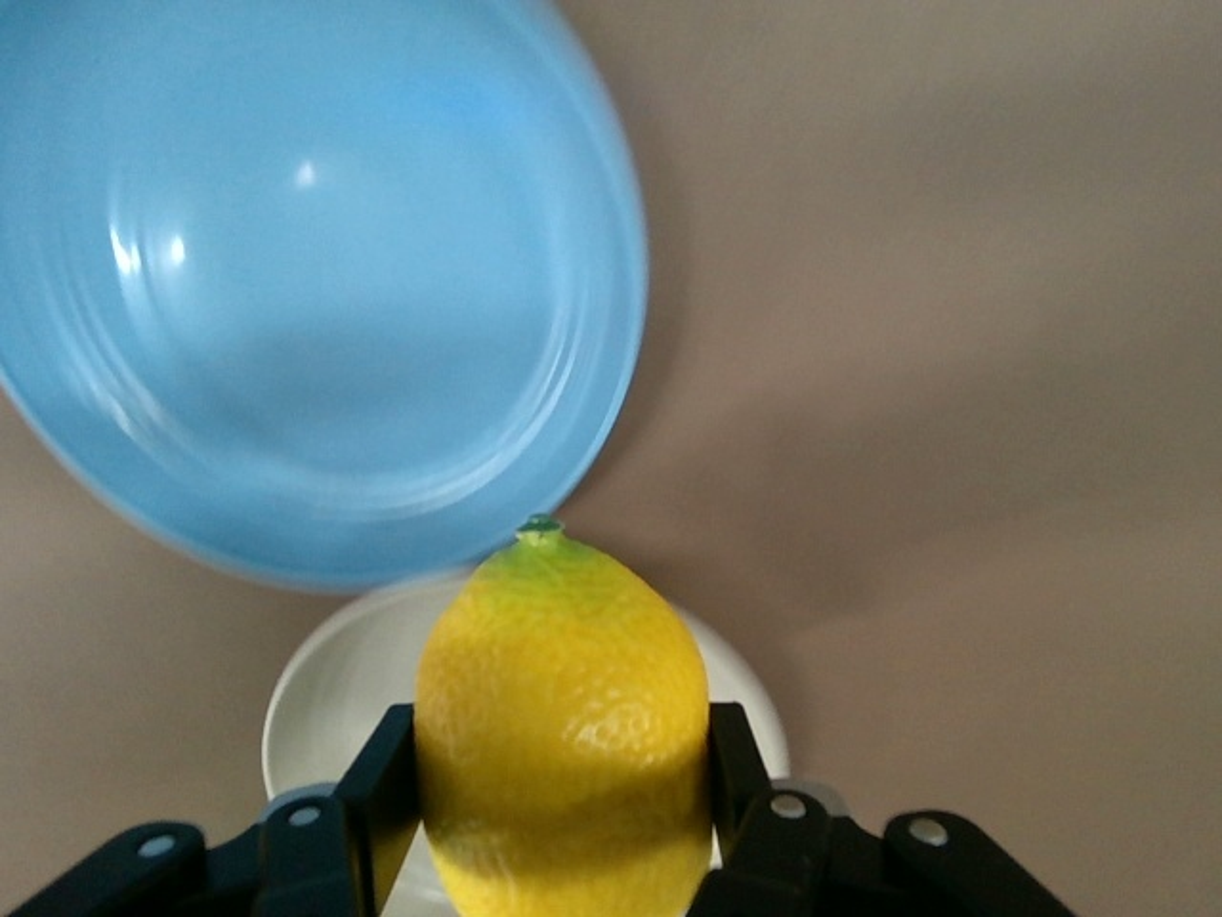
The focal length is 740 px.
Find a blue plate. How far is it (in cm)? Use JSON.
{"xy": [308, 287], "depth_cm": 22.5}
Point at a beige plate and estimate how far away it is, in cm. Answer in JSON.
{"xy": [325, 698], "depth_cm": 27.6}
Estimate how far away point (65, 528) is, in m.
0.267
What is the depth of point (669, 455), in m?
0.250
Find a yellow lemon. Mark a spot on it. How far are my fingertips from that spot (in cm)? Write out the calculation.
Where the fingertips would meet: pixel (567, 730), depth ≈ 16.4 cm
Yellow lemon: pixel (566, 726), depth ≈ 12.0 cm
Ahead = object depth - fingertip depth = 12.0 - 16.4 = -4.4 cm
Right of the fingertips ≈ 0.3 cm
Down from the fingertips ≈ -1.6 cm
Distance = √(ahead² + right² + down²) = √((-4.4)² + 0.3² + (-1.6)²) = 4.7 cm
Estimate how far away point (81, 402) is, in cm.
22.9
